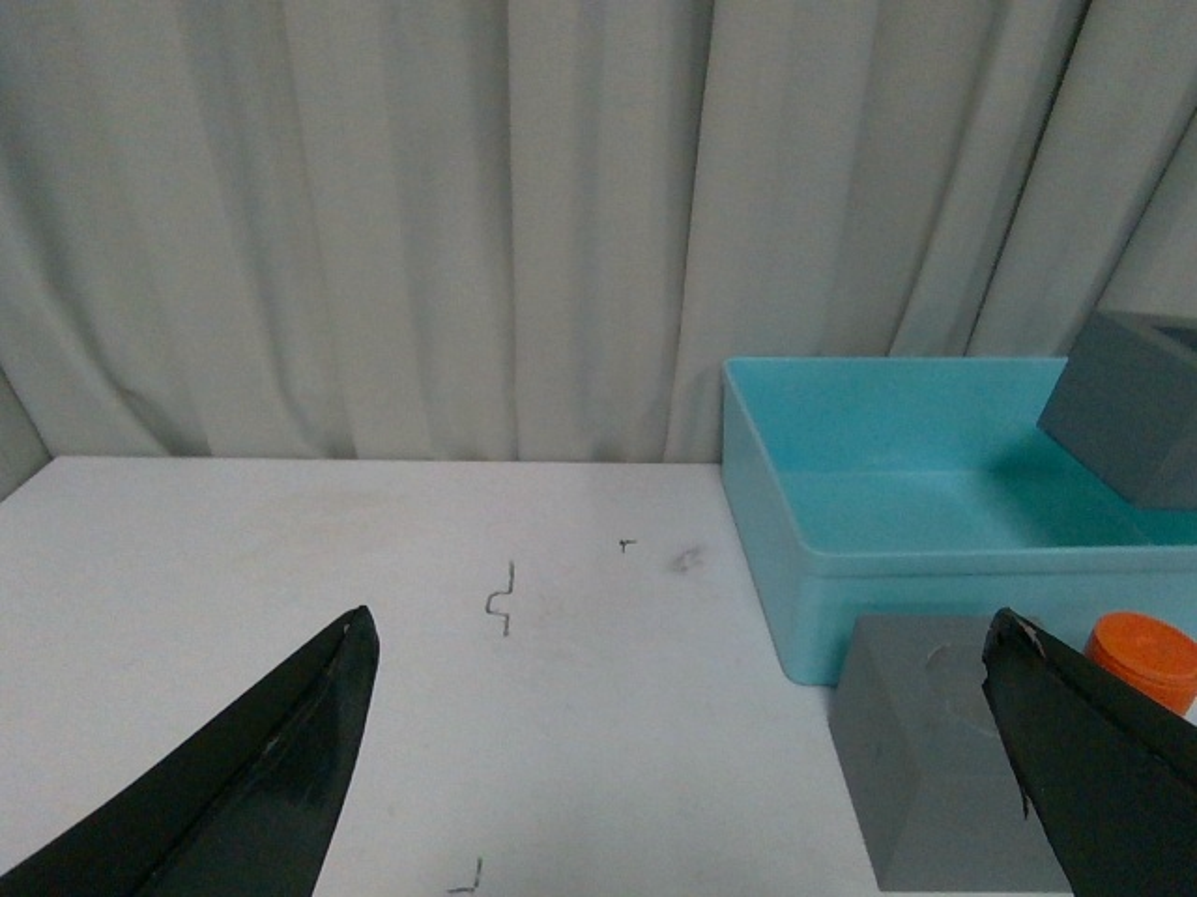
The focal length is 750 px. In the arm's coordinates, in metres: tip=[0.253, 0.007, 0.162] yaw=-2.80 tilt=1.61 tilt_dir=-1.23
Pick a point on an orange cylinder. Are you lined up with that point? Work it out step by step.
Orange cylinder: pixel (1141, 649)
Going straight down, the gripper lands: below the image
Offset right in the image ≈ 0.244 m
Offset up in the image ≈ 0.175 m
Image right, in the arm's axes = (cos(yaw), sin(yaw)) = (cos(-2.80), sin(-2.80)) = (-0.942, -0.335)
Image up, in the arm's axes = (-sin(yaw), cos(yaw)) = (0.335, -0.942)
Move = offset right × image right + offset up × image up = 0.244 × (-0.942, -0.335) + 0.175 × (0.335, -0.942) = (-0.171, -0.247) m
Target = tip + move = (0.253, 0.007) + (-0.171, -0.247) = (0.082, -0.240) m
Distance to move = √((-0.171)² + (-0.247)²) = 0.300 m
Lined up (within 0.02 m)? 0.300 ≥ 0.02, so no
